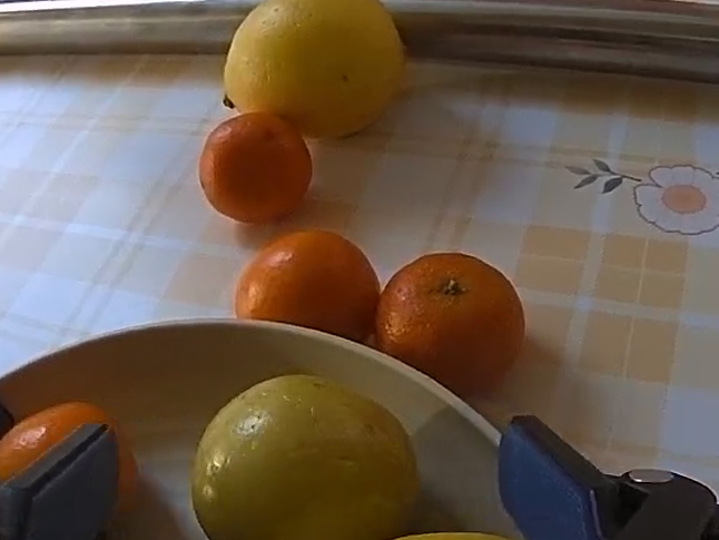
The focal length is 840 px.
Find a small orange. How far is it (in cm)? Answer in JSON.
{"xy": [255, 167], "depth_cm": 25.7}
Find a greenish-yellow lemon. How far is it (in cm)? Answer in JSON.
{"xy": [305, 477], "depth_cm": 15.5}
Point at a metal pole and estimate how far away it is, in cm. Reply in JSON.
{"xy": [683, 42], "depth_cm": 25.6}
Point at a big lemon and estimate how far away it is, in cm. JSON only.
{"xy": [316, 59], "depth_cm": 26.0}
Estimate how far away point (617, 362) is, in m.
0.206
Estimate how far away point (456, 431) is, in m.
0.175
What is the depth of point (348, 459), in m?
0.156
